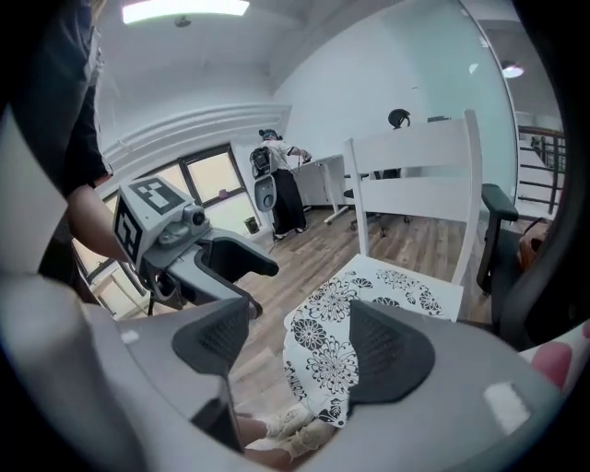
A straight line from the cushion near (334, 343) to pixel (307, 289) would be 79.9 cm long.
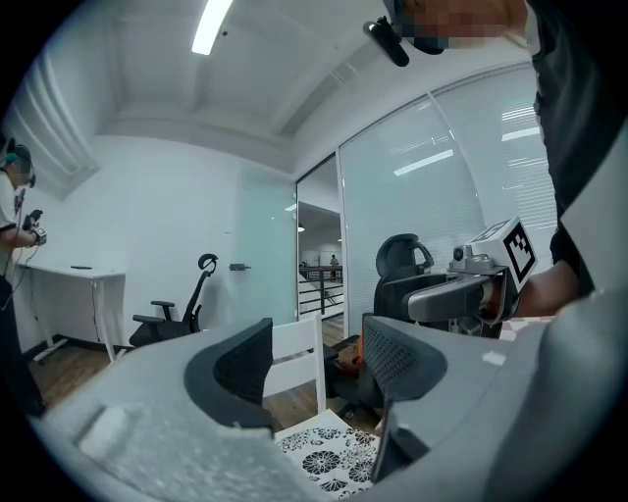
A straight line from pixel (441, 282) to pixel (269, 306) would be 193.5 cm long.
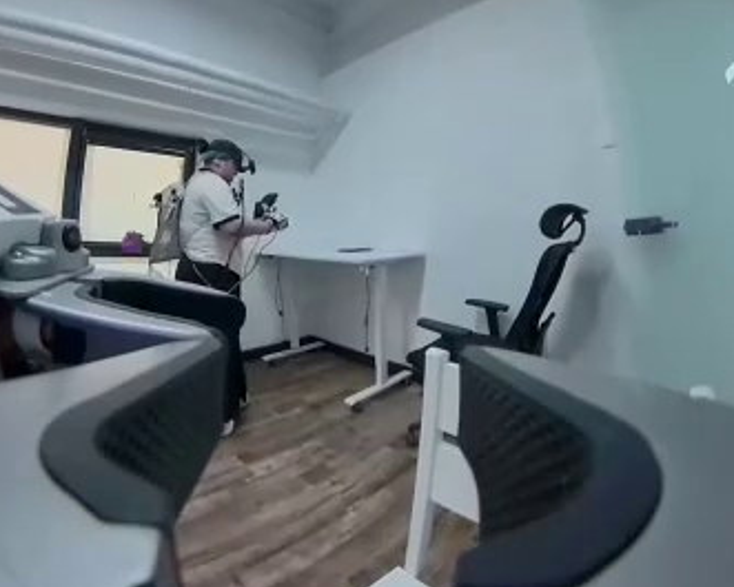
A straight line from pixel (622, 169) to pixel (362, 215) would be 178.8 cm long.
